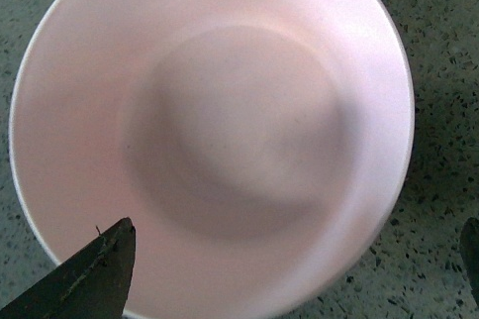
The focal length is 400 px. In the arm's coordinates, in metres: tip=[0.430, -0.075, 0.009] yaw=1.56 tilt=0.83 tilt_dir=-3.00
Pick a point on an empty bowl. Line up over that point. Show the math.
Empty bowl: at (211, 122)
Going straight down, the gripper lands at: (304, 237)
Gap right in the image ≈ -0.035 m
Gap up in the image ≈ 0.044 m
Image right, in the arm's axes = (cos(yaw), sin(yaw)) = (cos(1.56), sin(1.56)) = (0.011, 1.000)
Image up, in the arm's axes = (-sin(yaw), cos(yaw)) = (-1.000, 0.011)
Move = gap right × image right + gap up × image up = -0.035 × (0.011, 1.000) + 0.044 × (-1.000, 0.011) = (-0.044, -0.035) m
Goal = tip + move = (0.430, -0.075) + (-0.044, -0.035) = (0.386, -0.110) m
Distance to move = √((-0.044)² + (-0.035)²) = 0.056 m
Lined up already (within 0.02 m)? 0.056 ≥ 0.02, so no
